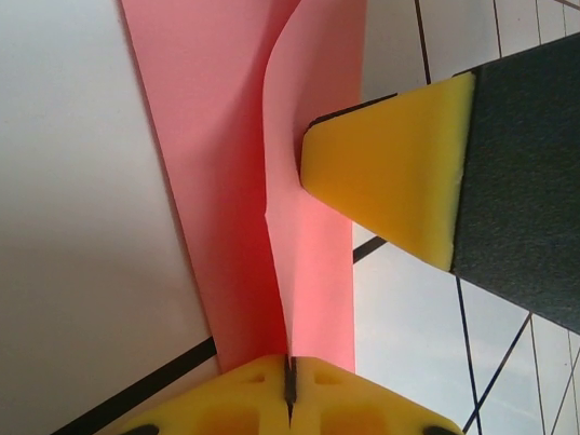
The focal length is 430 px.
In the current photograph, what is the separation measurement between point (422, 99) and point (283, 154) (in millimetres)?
36

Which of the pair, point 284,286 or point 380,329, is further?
point 380,329

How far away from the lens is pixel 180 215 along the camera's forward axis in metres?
0.083

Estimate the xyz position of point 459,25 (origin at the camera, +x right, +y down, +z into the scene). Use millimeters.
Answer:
(77, -87, 194)

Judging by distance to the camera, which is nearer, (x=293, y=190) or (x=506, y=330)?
(x=293, y=190)

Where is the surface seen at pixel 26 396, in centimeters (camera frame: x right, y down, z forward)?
(-4.0, 2.7, 6.3)

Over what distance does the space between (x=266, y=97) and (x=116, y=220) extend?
0.044 m

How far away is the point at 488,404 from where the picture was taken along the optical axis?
207mm

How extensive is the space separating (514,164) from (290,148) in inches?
1.93

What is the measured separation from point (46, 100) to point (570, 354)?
0.420 metres

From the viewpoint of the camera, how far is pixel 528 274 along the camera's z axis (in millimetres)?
75

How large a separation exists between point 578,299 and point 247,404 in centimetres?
6.0

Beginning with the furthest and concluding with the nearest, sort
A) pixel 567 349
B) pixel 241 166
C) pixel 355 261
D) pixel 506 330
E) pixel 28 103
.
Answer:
pixel 567 349, pixel 506 330, pixel 355 261, pixel 241 166, pixel 28 103

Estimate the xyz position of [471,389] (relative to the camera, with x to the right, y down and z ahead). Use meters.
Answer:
(0.082, 0.077, 0.191)

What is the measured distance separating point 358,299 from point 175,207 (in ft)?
0.219

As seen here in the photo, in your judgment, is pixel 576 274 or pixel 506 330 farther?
pixel 506 330

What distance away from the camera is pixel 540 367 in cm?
28.1

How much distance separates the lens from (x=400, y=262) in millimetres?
147

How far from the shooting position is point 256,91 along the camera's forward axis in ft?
0.315

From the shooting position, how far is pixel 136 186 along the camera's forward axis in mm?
77

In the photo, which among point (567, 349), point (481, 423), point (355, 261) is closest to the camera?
point (355, 261)

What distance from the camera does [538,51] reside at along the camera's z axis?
0.225ft

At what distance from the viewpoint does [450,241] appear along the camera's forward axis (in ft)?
0.253
